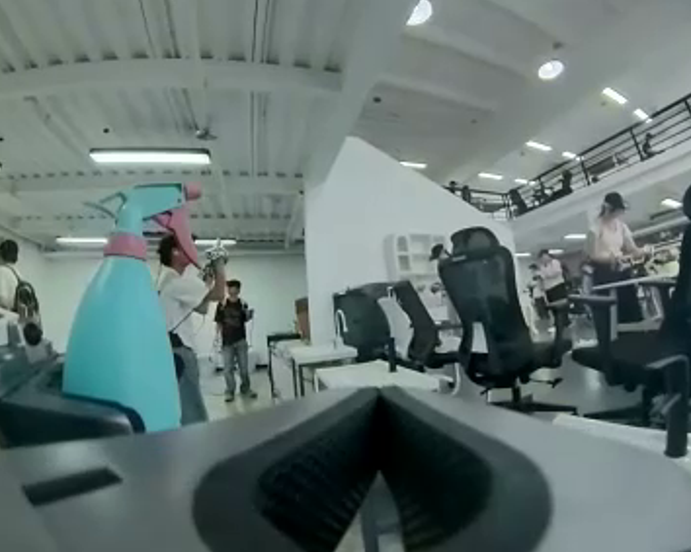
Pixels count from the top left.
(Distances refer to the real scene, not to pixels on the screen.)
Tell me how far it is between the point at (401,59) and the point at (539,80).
351 centimeters
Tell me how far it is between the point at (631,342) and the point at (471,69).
628 centimeters
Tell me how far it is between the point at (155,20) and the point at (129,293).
226 centimeters
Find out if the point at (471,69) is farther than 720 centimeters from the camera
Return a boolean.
False
